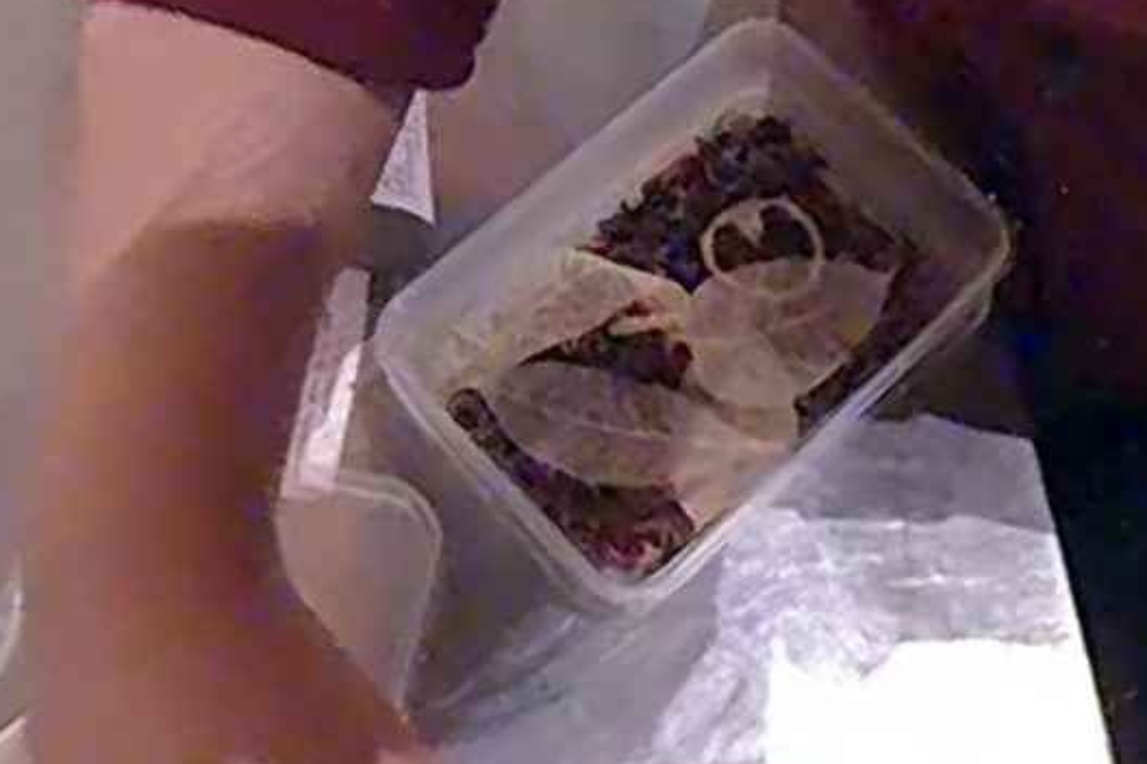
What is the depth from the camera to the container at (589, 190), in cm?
48.2
